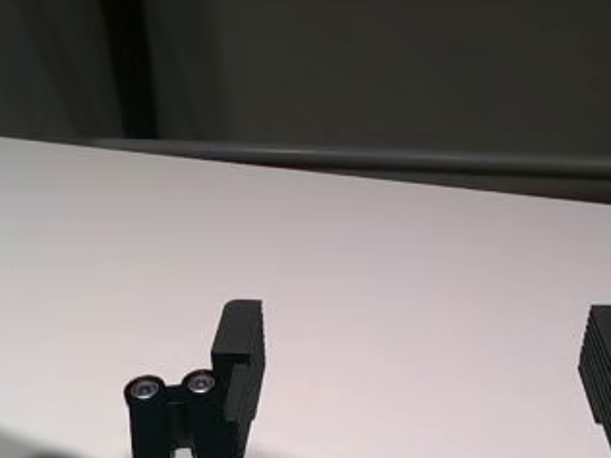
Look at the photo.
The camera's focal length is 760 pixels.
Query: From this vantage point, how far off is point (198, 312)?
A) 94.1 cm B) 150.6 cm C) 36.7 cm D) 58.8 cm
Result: C) 36.7 cm
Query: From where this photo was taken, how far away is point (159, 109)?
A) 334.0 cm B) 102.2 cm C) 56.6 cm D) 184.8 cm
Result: B) 102.2 cm
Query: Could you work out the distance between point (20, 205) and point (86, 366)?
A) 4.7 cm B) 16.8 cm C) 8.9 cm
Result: B) 16.8 cm
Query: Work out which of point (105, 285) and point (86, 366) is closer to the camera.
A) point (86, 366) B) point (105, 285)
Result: A) point (86, 366)
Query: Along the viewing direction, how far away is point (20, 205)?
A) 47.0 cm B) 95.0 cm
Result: A) 47.0 cm
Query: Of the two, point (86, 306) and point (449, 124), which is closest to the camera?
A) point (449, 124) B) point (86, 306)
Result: B) point (86, 306)
